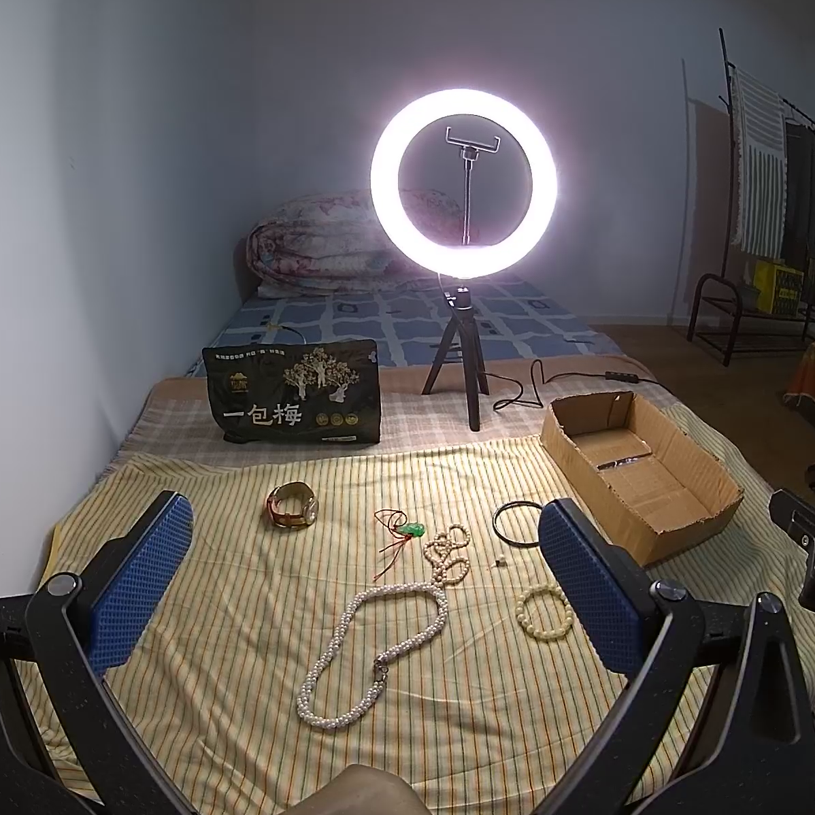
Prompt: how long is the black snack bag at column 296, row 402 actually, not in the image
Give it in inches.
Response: It measures roughly 9.4 inches.

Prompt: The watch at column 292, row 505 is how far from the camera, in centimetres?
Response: I'd estimate 47.0 centimetres.

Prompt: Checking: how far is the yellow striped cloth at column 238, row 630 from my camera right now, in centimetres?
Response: The depth is 31.5 centimetres.

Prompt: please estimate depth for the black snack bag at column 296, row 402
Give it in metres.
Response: Depth: 0.561 metres.

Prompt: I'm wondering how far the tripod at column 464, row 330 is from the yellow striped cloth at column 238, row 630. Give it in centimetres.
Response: About 48.3 centimetres, straight-line.

